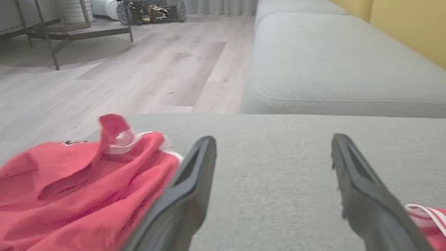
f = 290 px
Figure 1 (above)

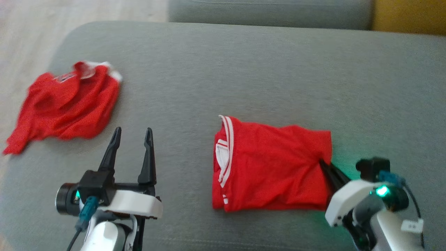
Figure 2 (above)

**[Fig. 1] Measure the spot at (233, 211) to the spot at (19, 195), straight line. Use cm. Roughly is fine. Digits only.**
19

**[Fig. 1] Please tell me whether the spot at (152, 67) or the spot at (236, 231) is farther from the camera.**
spot at (152, 67)

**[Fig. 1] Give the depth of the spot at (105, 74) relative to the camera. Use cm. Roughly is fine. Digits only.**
182

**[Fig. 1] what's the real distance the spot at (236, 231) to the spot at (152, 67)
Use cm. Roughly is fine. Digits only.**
177

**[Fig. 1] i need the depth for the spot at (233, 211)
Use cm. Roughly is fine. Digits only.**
29

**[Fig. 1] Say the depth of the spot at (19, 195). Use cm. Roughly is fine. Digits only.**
29

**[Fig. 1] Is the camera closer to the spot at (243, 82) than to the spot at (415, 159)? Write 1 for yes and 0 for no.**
0

